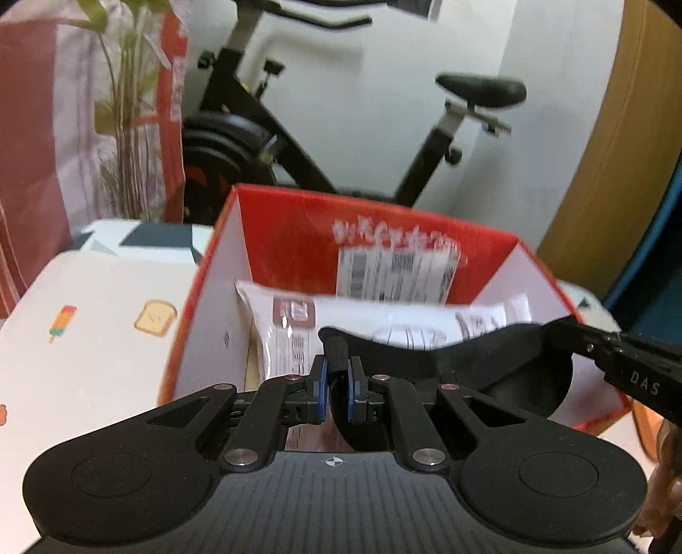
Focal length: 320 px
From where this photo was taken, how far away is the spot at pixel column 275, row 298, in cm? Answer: 23.2 centimeters
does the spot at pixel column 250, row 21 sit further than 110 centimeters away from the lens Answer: no
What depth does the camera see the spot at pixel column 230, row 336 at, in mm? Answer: 218 millimeters
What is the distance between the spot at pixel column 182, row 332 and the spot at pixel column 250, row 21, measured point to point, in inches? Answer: 30.5 inches
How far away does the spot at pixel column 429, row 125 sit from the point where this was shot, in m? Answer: 0.969 meters
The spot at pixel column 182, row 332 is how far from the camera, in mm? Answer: 138 millimeters
